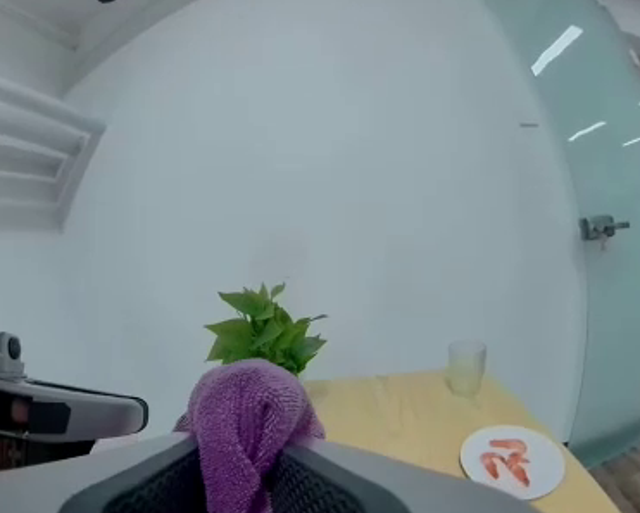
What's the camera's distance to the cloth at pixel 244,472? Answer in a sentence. The range from the camera to the cloth at pixel 244,472 is 6.7 centimetres.
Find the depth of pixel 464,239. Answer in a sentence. Along the camera's viewing axis, pixel 464,239 is 92.3 centimetres out.
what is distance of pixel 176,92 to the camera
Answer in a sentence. Pixel 176,92 is at a depth of 102.7 centimetres.
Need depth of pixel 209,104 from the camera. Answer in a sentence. From the viewpoint of this photo, pixel 209,104 is 101.0 centimetres away.
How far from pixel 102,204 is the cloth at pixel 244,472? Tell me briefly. Straight-line distance, the cloth at pixel 244,472 to pixel 102,204: 151.9 centimetres.
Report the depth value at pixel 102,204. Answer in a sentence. Along the camera's viewing axis, pixel 102,204 is 106.6 centimetres out.
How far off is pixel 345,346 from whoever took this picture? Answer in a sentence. Along the camera's viewing axis, pixel 345,346 is 95.0 centimetres out.
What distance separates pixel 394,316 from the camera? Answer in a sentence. The camera is separated from pixel 394,316 by 94.0 centimetres.
